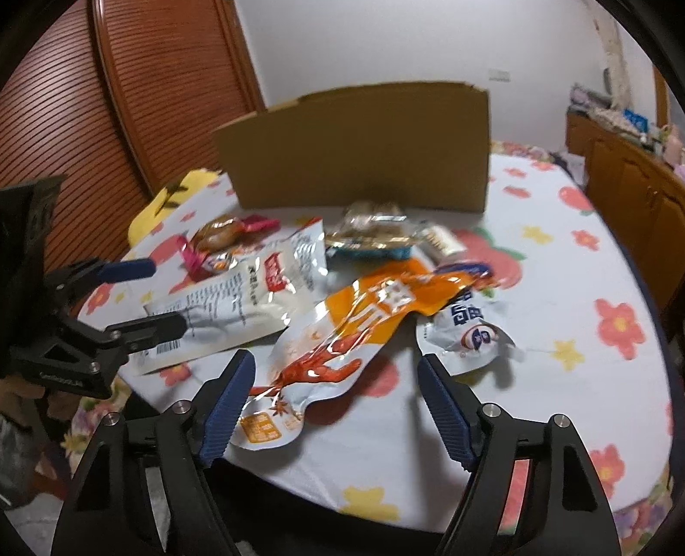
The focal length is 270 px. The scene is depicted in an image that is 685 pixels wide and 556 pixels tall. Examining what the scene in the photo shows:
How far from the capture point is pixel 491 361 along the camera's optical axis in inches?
5.06

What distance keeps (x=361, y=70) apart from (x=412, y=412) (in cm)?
222.8

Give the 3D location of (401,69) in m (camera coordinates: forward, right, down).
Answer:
(1.504, 0.449, -1.559)

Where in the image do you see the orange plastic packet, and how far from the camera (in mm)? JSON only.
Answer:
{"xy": [344, 335], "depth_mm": 138}

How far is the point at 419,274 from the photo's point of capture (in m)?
0.162

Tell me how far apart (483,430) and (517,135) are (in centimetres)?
232.0

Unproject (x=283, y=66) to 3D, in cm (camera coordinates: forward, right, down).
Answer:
(167.6, -47.9, -178.4)

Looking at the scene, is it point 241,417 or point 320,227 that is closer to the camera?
point 241,417

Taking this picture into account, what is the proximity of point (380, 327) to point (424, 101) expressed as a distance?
0.183 meters

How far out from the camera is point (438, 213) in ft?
0.810

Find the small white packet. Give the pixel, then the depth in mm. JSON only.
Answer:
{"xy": [469, 339], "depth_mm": 119}

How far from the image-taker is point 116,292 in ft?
0.878

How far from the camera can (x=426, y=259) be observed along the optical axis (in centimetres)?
19.9

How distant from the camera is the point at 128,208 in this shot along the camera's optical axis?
2.155ft

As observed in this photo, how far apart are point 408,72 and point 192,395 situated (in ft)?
7.213

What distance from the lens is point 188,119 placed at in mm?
784

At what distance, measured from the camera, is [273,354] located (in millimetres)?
147

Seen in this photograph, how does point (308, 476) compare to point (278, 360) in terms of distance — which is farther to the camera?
point (278, 360)

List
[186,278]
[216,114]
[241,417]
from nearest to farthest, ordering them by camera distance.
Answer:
[241,417]
[186,278]
[216,114]
